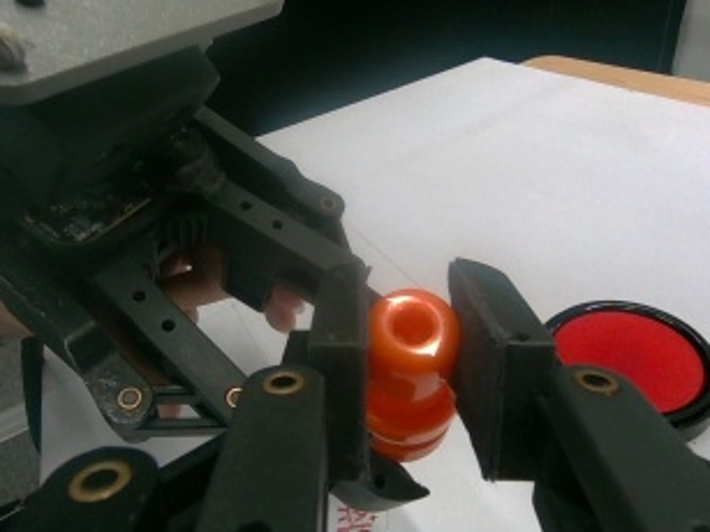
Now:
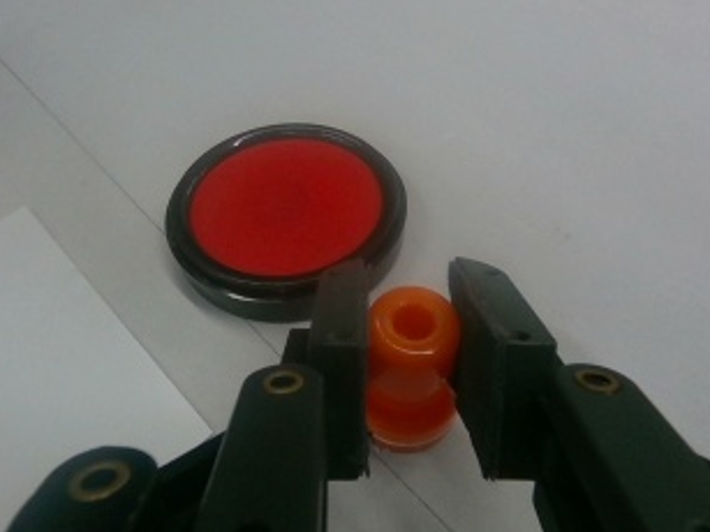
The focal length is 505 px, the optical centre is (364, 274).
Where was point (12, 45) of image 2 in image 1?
[373, 232]
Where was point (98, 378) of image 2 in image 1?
hidden
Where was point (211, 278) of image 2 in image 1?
hidden
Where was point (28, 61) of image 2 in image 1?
[387, 243]
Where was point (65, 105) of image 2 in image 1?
[422, 275]
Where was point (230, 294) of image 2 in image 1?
hidden
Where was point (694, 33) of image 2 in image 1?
out of view
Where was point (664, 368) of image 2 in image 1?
out of view
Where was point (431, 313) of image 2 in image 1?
on the gripper
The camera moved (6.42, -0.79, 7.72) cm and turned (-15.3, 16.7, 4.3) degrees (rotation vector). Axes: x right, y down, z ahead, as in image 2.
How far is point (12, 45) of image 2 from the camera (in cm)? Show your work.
Match in image 1: (373, 232)
Lens distortion: small
With the camera's turn undone = (373, 232) rotated by (15.3, -16.7, -4.3) degrees = (208, 89)
Parallax in x = 208 - 12 = 196 px
Pixels from centre = 208 - 364 = -156 px
Depth = (focal length * move right - pixels from centre * move ahead) / parallax = (505 * 6.42 - (-156) * 7.72) / 196 = (3242.1 - (-1204.32)) / 196 = 4446.42 / 196 = 22.7 cm
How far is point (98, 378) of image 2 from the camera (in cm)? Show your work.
Match in image 1: hidden, so can't triangulate
Depth by eye: about 12.7 cm
